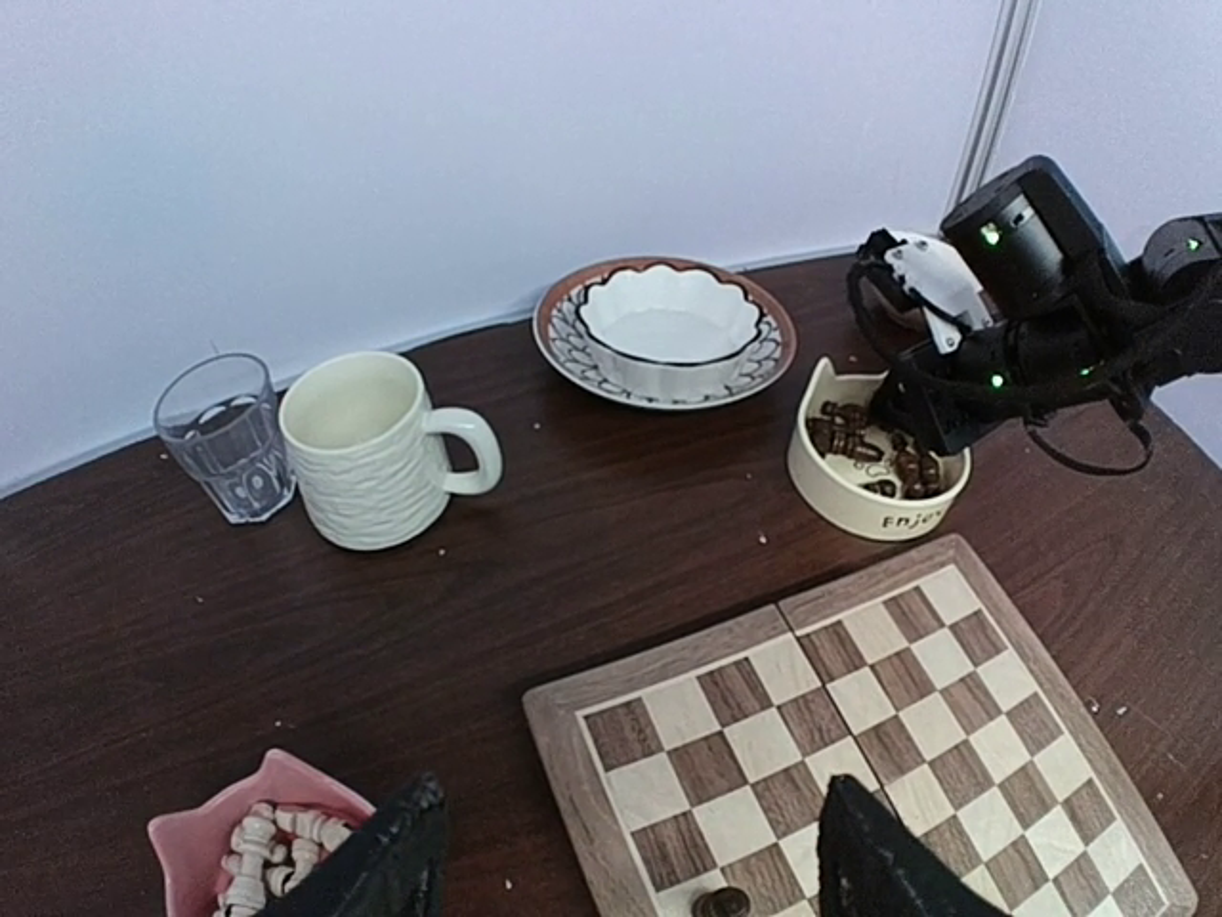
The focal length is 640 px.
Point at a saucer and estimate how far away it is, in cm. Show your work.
Position in the image: (562, 335)
Edges: (535, 334), (795, 334)
Apparent size = 795 − 535 = 260 px
True size ≈ 20.3 cm
Depth = focal length × true size ÷ apparent size = 640 × 20.3 ÷ 260 = 50.0 cm
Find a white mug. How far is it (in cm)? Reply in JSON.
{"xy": [358, 491], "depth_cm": 34.2}
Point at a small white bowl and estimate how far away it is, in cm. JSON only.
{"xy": [673, 333], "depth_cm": 51.5}
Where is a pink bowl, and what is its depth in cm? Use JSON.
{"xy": [188, 839], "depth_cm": 21.4}
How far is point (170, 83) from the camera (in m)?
0.305
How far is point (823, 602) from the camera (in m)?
0.340
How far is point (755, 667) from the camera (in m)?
0.313
